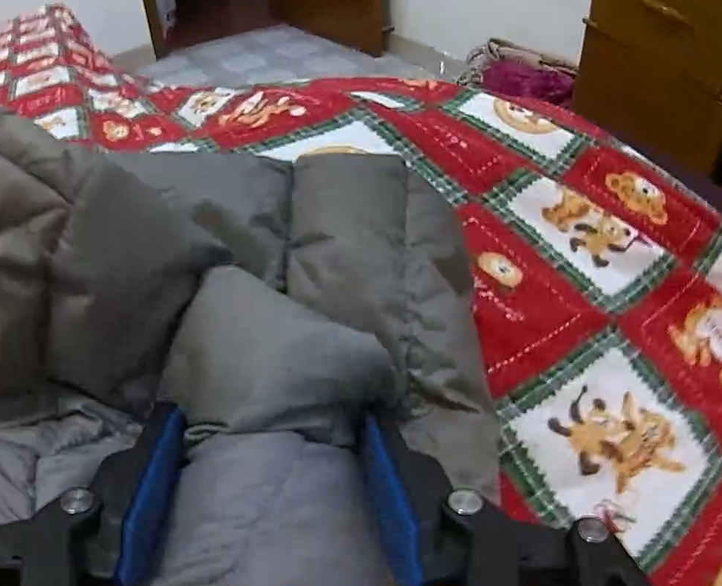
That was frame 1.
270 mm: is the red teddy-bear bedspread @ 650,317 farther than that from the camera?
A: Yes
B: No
B
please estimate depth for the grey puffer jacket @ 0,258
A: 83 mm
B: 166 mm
A
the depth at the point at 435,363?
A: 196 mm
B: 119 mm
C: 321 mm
B
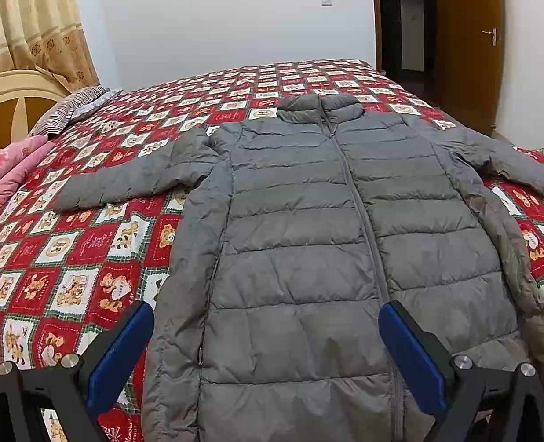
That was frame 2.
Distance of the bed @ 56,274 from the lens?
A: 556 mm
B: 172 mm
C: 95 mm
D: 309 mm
D
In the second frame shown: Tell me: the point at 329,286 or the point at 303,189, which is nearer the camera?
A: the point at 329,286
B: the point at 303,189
A
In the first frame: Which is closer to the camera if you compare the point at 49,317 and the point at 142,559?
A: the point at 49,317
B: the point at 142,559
B
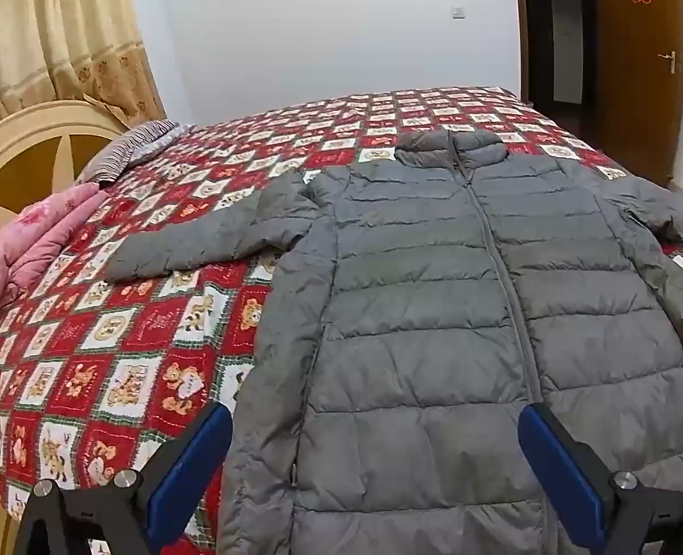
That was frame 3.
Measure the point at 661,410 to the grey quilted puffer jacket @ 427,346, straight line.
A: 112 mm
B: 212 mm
B
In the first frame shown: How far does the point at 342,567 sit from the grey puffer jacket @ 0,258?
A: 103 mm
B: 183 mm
A
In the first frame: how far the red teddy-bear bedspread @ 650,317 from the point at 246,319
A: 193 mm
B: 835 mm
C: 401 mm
A
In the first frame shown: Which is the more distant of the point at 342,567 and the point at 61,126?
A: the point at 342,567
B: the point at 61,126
B
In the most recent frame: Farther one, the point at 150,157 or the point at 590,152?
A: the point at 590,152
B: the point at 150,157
B
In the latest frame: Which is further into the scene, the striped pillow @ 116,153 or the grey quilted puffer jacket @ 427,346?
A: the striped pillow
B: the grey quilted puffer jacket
A
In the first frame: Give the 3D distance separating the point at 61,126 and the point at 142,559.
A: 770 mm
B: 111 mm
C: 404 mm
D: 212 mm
C
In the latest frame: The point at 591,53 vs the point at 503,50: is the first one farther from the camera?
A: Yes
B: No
A
